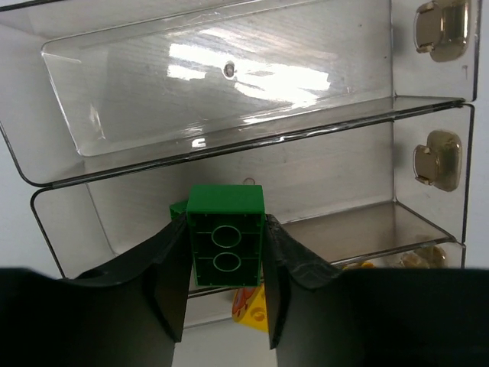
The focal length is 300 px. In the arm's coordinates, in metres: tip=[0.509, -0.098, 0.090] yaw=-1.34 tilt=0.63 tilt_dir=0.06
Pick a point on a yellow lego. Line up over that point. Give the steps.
Yellow lego: pixel (248, 303)
Going straight down, the gripper lands at: (228, 220)
Offset right in the image ≈ 0.017 m
Offset up in the image ≈ -0.077 m
Image right, in the arm's axes = (cos(yaw), sin(yaw)) = (cos(-1.34), sin(-1.34)) = (0.229, -0.973)
Image up, in the arm's axes = (-sin(yaw), cos(yaw)) = (0.973, 0.229)
Move = offset right × image right + offset up × image up = 0.017 × (0.229, -0.973) + (-0.077) × (0.973, 0.229) = (-0.071, -0.034) m
Target = tip + move = (0.509, -0.098) + (-0.071, -0.034) = (0.438, -0.132) m
Length of the move = √((-0.071)² + (-0.034)²) = 0.079 m
Lined up before moving (within 0.02 m)? 0.079 ≥ 0.02, so no
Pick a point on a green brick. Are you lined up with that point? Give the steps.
Green brick: pixel (225, 213)
Going straight down, the gripper lands at: (228, 220)
Offset right in the image ≈ -0.003 m
Offset up in the image ≈ 0.013 m
Image right, in the arm's axes = (cos(yaw), sin(yaw)) = (cos(-1.34), sin(-1.34)) = (0.229, -0.973)
Image up, in the arm's axes = (-sin(yaw), cos(yaw)) = (0.973, 0.229)
Move = offset right × image right + offset up × image up = -0.003 × (0.229, -0.973) + 0.013 × (0.973, 0.229) = (0.012, 0.006) m
Target = tip + move = (0.509, -0.098) + (0.012, 0.006) = (0.521, -0.092) m
Length of the move = √(0.012² + 0.006²) = 0.013 m
Lined up (within 0.02 m)? 0.013 < 0.02, so yes
